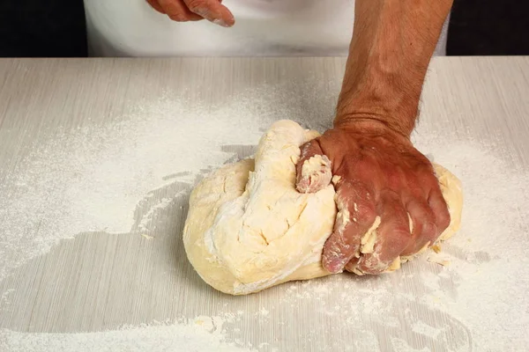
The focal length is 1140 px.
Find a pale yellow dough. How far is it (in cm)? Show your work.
Pixel: (271, 218)
Opposite edges: (183, 237), (456, 179)
Size in the image = sqrt((456 - 183)^2 + (237 - 179)^2) = 279 px
True size ≈ 23.5 cm
Distance = focal length * true size / size in the image = 1140 * 23.5 / 279 = 96.0 cm
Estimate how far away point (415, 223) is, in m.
0.976
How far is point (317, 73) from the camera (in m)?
1.234
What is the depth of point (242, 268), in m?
0.938
